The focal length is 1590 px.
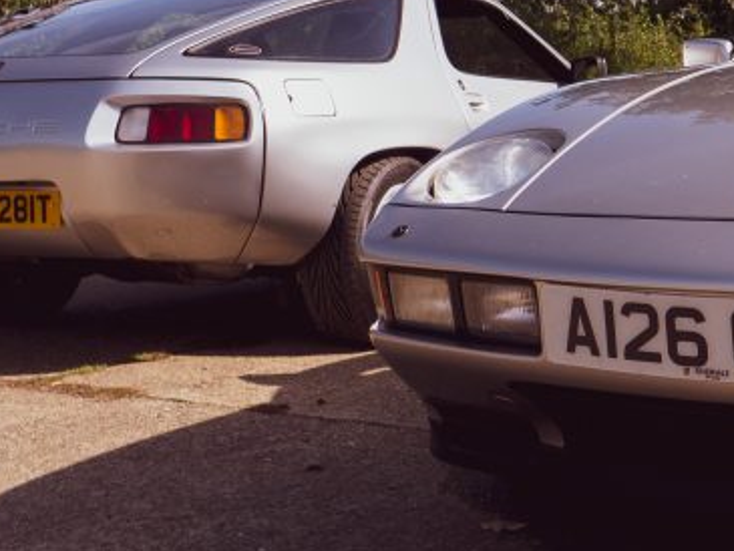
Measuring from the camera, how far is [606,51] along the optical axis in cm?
1594

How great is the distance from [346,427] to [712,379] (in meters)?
1.78

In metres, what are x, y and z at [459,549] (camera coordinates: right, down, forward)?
(0.17, 0.49, 2.85)

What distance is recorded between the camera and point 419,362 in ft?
8.43

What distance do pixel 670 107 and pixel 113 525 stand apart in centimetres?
130

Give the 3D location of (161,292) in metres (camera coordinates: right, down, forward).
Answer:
(-0.81, 0.07, 6.58)

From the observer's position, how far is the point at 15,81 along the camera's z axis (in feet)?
15.6

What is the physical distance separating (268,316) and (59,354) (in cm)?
92

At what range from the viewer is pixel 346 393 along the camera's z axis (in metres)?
4.21

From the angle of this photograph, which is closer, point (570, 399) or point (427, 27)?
point (570, 399)

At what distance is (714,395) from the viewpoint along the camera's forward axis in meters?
2.14

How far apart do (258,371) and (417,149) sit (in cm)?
93

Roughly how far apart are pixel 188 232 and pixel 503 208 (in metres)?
2.12

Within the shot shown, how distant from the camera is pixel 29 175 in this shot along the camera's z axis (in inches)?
180

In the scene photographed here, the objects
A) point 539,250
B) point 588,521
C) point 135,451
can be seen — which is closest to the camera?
point 539,250

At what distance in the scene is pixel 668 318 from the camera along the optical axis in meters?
2.16

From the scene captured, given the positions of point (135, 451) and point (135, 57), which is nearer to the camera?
point (135, 451)

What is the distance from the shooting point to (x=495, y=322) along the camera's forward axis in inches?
95.0

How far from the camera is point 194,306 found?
608 cm

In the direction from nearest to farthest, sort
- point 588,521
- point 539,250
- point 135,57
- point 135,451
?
1. point 539,250
2. point 588,521
3. point 135,451
4. point 135,57

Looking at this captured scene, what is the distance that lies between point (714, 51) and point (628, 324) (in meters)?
1.50

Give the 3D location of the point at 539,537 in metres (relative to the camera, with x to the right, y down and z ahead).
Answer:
(0.32, 0.48, 2.90)

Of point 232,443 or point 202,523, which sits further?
point 232,443
